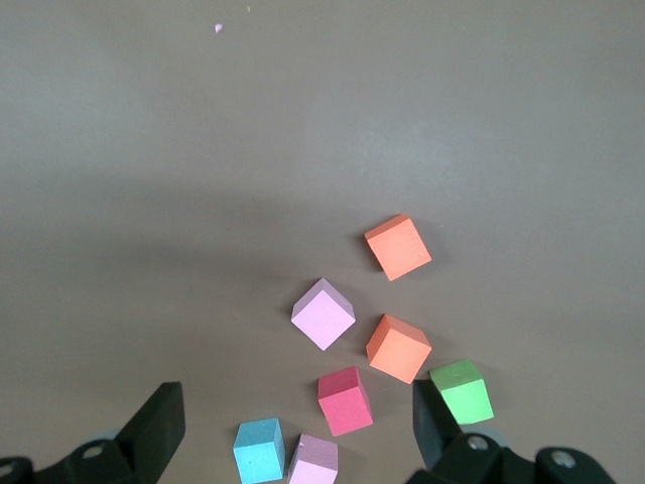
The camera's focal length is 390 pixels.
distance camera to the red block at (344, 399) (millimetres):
528
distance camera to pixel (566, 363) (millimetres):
570
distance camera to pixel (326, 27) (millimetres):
502
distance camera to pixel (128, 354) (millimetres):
587
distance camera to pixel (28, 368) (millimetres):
595
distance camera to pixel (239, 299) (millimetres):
569
